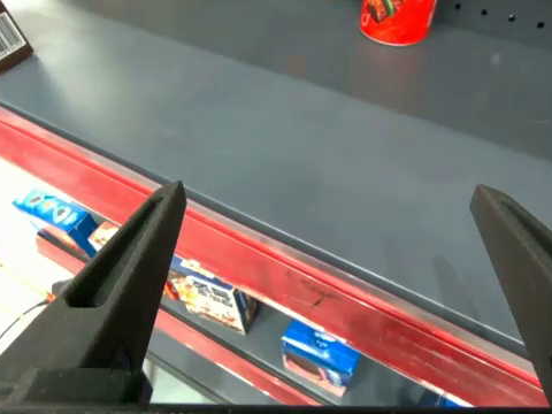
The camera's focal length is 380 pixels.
1. Estimate the distance from the camera to the surface at (427, 283). Give it in cm.
19.9 centimeters
2. depth from camera for the grey shelf at (399, 137)
Give it in cm.
27.1 centimeters
3. So how far is the surface at (431, 87) from the surface at (97, 41), in cm?
31.7 centimeters
4. How far does the surface at (97, 41) lie from the point of view of this shot, in cm?
37.5 centimeters
5. Estimate how far from the lens the surface at (12, 31) is. Give it in cm.
34.5 centimeters
